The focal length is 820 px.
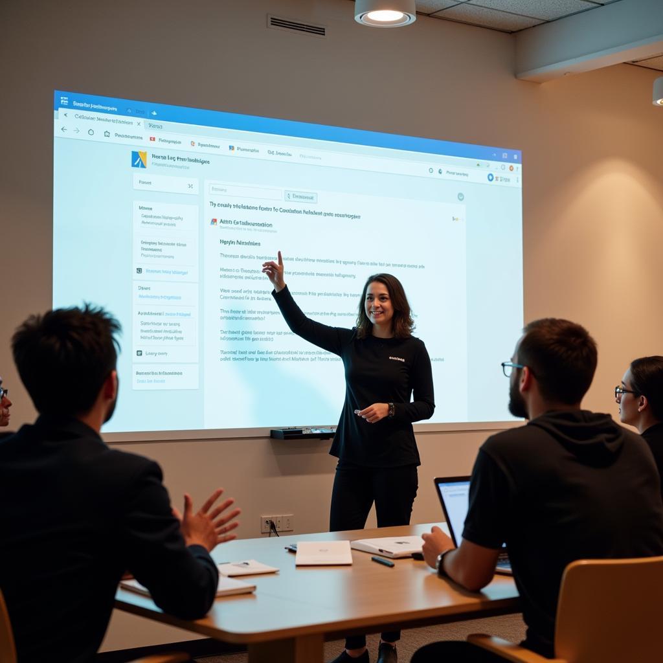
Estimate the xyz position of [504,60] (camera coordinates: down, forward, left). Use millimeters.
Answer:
(-1733, 5215, -1107)

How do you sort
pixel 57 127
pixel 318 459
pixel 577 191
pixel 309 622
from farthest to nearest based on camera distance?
1. pixel 577 191
2. pixel 318 459
3. pixel 57 127
4. pixel 309 622

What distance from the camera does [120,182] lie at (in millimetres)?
3861

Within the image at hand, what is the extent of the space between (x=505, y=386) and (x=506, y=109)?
177cm

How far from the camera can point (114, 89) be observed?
3.88 m

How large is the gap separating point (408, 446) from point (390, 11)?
1.95 m

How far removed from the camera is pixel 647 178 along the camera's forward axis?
5.93 metres

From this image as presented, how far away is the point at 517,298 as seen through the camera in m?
5.16

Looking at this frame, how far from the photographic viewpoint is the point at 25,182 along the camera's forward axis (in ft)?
12.0

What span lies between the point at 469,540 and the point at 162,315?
7.77 feet

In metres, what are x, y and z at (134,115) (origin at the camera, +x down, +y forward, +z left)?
(-1.04, 3.91, 0.94)

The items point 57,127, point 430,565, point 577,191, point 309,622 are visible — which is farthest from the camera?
point 577,191

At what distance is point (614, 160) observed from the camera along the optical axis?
5.73 m

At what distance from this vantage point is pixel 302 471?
4.32 metres

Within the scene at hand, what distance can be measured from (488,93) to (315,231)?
161cm

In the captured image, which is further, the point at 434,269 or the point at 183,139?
the point at 434,269

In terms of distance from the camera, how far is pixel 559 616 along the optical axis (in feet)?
5.80

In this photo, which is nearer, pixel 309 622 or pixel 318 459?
pixel 309 622

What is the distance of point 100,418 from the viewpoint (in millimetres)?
1697

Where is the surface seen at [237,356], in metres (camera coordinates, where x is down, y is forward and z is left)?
(0.13, 4.15, 0.48)

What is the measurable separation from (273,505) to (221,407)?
0.59 meters

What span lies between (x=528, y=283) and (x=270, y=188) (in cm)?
190

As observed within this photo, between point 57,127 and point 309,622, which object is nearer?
point 309,622
